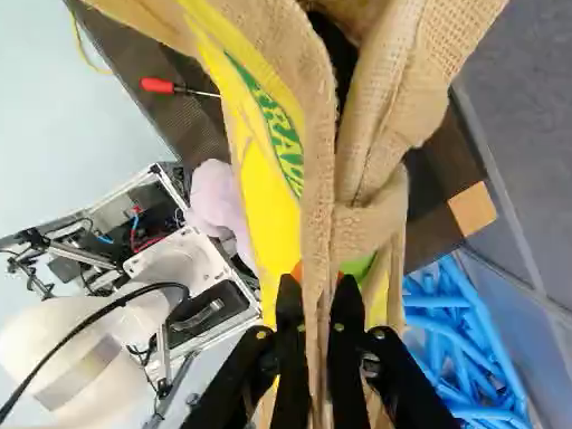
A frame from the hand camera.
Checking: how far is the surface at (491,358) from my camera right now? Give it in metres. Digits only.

1.233

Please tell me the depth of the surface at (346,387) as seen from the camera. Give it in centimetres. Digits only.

9.9

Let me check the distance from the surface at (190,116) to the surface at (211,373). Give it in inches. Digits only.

57.8

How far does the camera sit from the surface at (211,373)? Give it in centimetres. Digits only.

155.2

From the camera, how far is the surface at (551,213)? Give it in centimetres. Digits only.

49.0

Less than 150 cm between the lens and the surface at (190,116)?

yes

